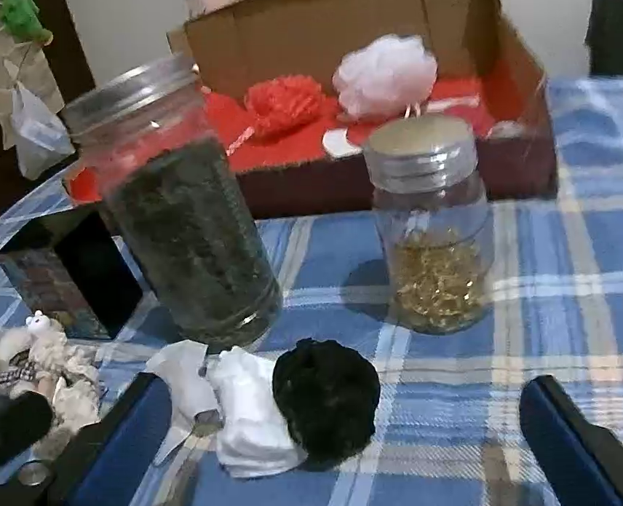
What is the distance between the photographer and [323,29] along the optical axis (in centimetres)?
44.7

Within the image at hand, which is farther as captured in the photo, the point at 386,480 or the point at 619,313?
the point at 619,313

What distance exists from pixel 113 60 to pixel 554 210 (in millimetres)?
1809

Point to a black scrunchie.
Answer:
[328,401]

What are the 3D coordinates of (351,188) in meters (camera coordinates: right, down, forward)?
(0.023, -0.037, 0.256)

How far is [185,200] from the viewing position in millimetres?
169

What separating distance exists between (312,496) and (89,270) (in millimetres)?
168

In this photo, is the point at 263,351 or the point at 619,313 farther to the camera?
the point at 263,351

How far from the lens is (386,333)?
0.185 m

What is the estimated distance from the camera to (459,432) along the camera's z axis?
0.136 metres

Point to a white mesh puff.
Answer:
[386,73]

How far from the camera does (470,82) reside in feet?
1.393

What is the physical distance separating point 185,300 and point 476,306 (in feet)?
0.404

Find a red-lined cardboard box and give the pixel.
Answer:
(521, 59)

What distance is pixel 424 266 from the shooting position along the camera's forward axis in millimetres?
164

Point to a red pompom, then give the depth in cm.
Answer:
(277, 99), 38.8 cm

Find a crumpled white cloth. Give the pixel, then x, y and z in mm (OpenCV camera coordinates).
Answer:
(248, 419), at (-22, 56, 145)

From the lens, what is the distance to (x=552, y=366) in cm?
14.4

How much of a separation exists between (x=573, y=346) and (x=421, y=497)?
0.265ft

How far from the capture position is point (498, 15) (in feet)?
1.162

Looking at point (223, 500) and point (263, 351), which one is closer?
point (223, 500)

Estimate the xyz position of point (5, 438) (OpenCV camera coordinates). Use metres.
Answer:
(-0.104, 0.062, 0.116)
